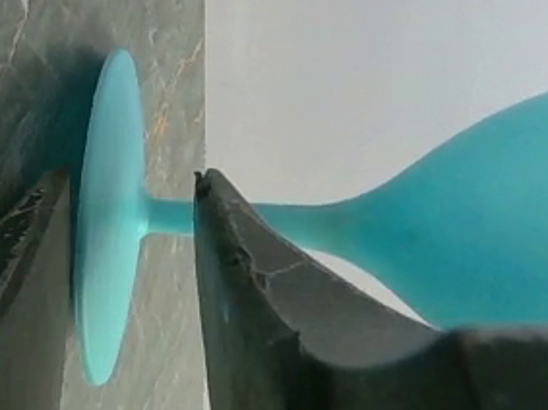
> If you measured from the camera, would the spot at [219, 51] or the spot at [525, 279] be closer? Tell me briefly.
Pretty sure it's the spot at [525, 279].
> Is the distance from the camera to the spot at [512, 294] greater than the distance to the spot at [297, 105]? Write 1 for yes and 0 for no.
0
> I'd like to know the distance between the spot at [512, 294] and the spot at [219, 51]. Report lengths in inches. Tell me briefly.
I'd say 8.1 inches.
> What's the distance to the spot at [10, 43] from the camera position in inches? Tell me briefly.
Maybe 5.1 inches.
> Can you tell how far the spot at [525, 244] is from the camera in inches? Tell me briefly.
About 5.2 inches.
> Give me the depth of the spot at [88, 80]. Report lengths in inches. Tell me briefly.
Its depth is about 6.6 inches.
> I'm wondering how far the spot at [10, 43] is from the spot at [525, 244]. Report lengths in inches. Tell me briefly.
I get 3.7 inches.
